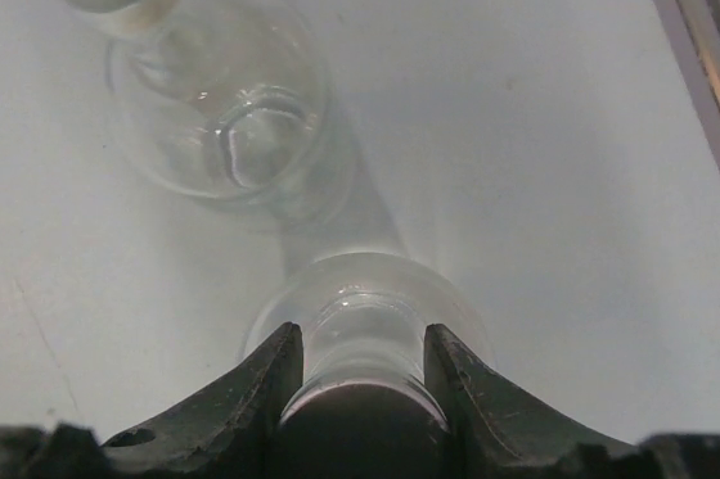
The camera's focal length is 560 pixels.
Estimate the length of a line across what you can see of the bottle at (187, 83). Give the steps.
Actual span ≈ 13.9 cm
Opposite edges: (114, 118), (303, 28)
Apparent span = √((303 - 114)² + (118 - 28)²) = 209 px
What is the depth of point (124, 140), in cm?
36.5
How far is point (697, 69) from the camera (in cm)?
35.4
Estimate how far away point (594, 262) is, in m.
0.341
